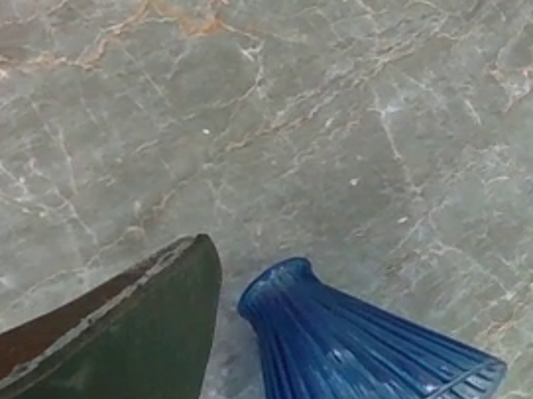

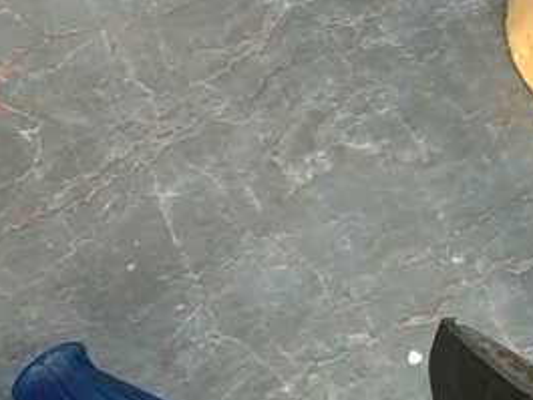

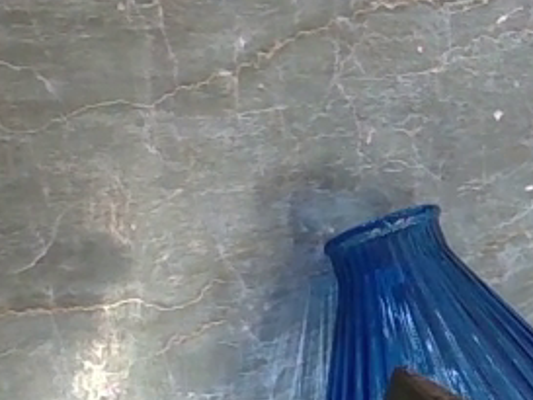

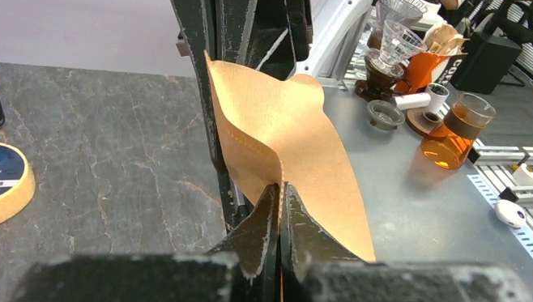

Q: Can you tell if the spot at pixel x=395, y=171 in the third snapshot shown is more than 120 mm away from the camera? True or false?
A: True.
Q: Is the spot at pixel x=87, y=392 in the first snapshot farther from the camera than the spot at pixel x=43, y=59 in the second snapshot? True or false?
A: False.
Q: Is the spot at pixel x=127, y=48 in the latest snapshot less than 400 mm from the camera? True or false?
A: False.
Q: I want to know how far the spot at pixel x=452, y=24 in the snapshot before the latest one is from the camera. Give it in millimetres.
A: 254
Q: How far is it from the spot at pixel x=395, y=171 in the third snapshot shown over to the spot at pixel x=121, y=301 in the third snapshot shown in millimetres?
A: 88
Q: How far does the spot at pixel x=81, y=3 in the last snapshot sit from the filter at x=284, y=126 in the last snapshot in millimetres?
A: 624
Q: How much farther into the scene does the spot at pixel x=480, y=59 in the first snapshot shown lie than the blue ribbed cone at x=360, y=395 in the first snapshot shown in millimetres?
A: 101
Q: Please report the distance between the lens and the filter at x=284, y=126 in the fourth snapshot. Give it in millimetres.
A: 144
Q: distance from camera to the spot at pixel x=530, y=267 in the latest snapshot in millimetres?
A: 533
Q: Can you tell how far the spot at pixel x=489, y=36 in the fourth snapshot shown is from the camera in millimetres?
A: 2910
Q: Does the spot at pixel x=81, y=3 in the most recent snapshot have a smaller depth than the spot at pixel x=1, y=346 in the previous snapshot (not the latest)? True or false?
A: False.
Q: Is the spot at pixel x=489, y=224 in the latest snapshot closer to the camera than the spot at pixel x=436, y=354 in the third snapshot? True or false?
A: False.
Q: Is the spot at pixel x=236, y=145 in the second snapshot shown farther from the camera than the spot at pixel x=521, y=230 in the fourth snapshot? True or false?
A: False.
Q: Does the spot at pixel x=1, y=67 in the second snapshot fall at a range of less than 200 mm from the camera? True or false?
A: False.
